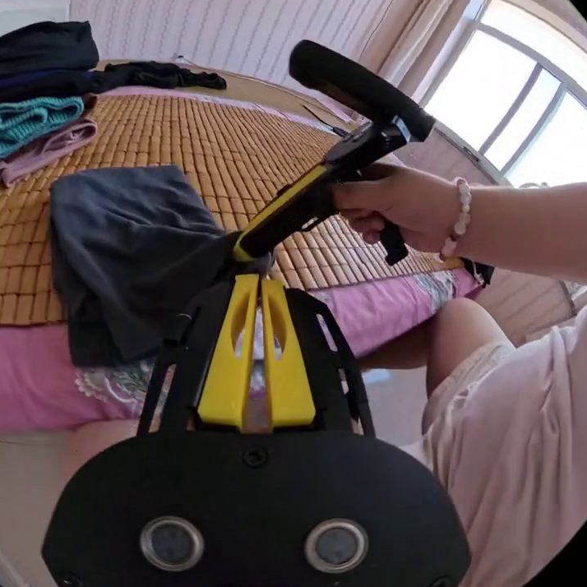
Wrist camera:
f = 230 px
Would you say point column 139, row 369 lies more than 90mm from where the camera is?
Yes.
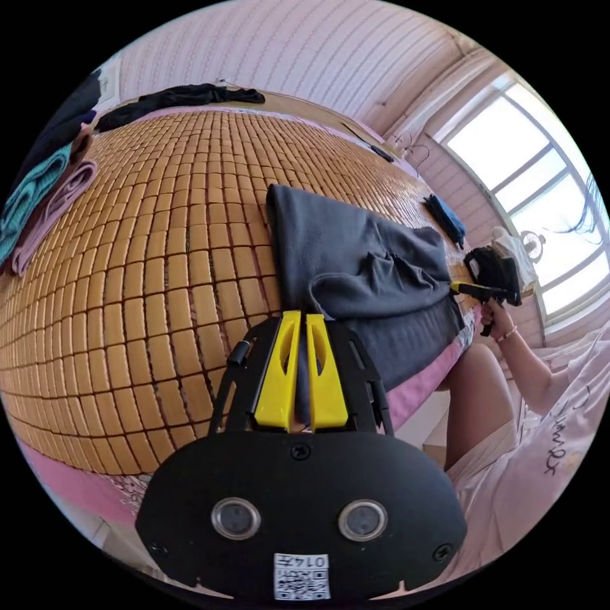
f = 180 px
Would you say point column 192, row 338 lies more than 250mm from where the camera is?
No.
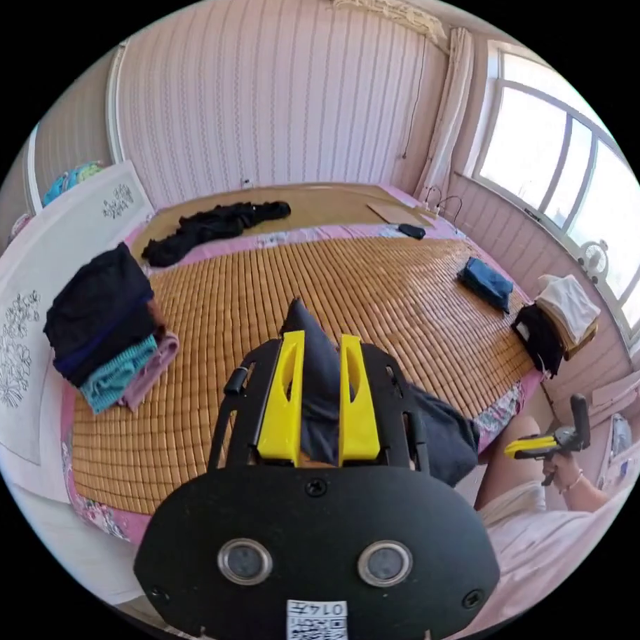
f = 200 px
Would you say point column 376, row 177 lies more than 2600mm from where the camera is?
No.
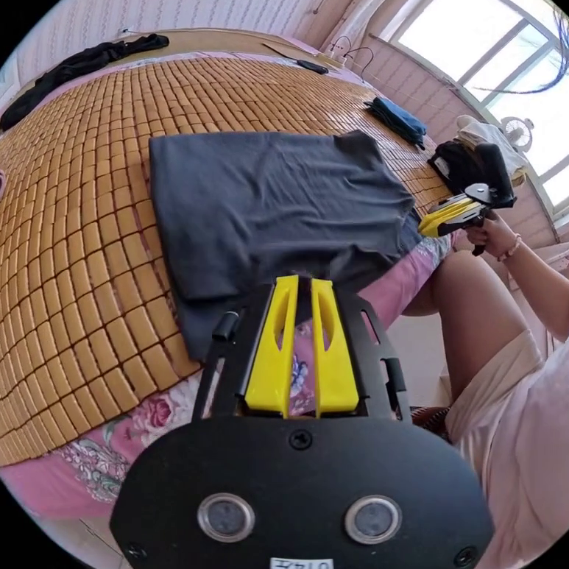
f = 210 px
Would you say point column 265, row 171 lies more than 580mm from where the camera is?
No.
